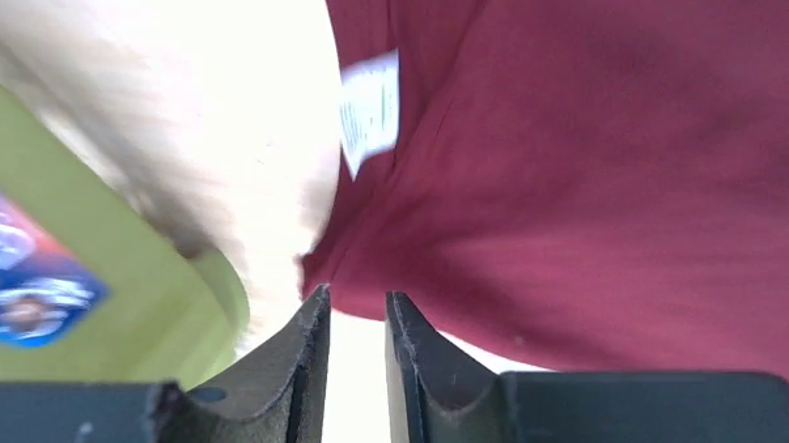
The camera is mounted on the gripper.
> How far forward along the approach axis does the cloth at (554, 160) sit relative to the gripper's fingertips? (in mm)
53mm.
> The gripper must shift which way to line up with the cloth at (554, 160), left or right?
Right.
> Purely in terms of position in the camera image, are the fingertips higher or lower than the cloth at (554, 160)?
Lower.
